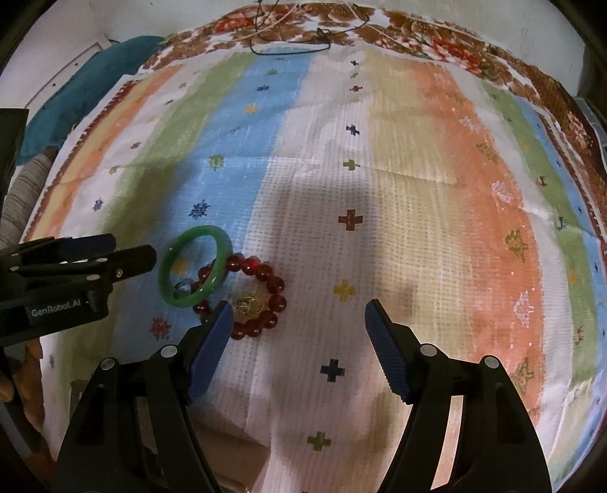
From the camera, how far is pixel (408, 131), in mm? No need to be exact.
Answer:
233 mm
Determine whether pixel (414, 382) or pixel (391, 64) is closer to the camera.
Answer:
pixel (414, 382)
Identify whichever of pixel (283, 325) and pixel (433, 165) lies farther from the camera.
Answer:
pixel (433, 165)
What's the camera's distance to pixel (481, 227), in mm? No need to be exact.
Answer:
177 mm
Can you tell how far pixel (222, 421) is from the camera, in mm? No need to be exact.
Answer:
131 mm
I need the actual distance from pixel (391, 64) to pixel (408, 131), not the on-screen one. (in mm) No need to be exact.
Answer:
243 mm
